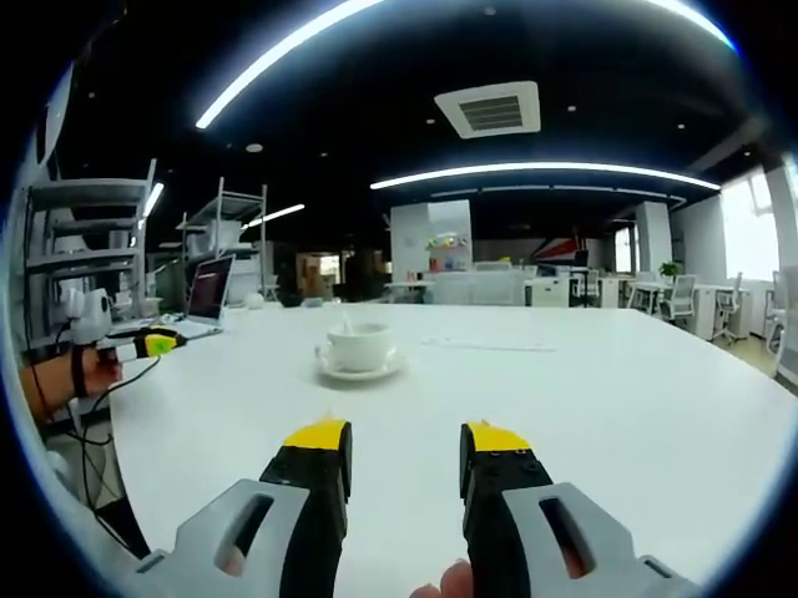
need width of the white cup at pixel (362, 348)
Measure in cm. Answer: 9.3 cm, roughly.
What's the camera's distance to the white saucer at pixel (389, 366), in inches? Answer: Approximately 15.3 in.
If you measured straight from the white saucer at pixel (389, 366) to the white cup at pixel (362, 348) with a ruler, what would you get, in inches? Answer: That's roughly 2.3 in.
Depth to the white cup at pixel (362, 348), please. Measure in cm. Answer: It's roughly 35.9 cm from the lens.
